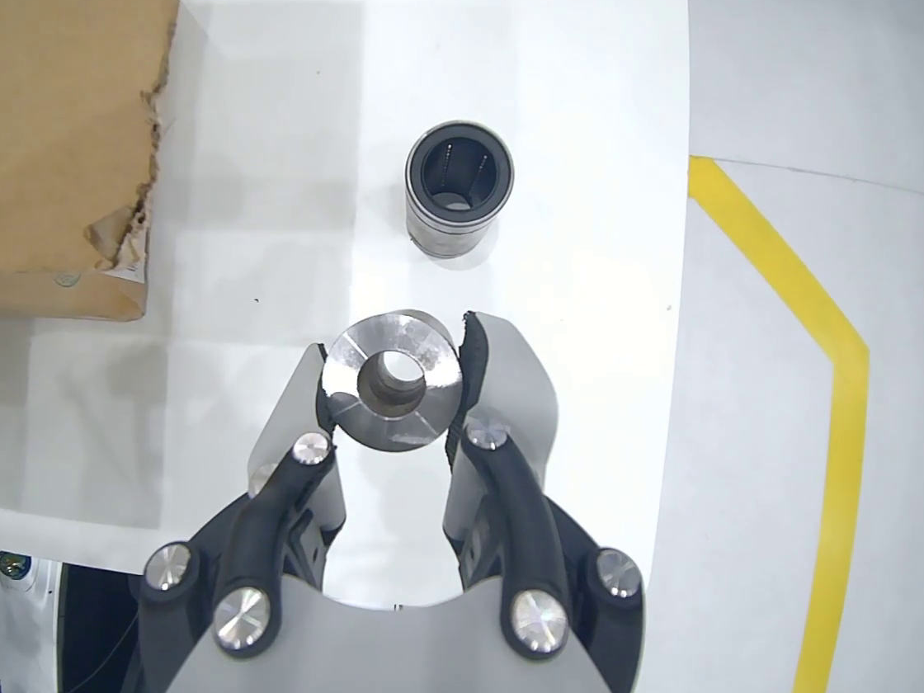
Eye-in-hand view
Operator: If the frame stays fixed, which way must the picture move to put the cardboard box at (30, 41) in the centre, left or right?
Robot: right
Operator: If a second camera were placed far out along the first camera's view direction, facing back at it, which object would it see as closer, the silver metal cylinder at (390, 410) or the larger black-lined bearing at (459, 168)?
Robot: the larger black-lined bearing
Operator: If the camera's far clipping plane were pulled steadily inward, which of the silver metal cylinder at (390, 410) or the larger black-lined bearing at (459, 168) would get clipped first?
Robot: the larger black-lined bearing
